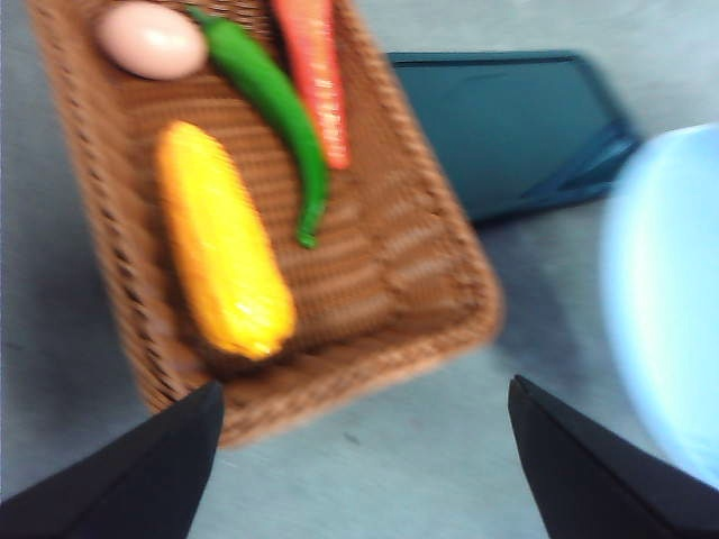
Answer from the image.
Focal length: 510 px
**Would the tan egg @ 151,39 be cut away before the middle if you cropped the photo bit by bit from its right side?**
no

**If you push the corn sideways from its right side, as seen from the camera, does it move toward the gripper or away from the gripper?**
away from the gripper

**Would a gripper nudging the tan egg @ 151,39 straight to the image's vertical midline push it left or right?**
right

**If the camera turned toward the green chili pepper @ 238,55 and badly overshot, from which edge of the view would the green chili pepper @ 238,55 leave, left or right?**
right

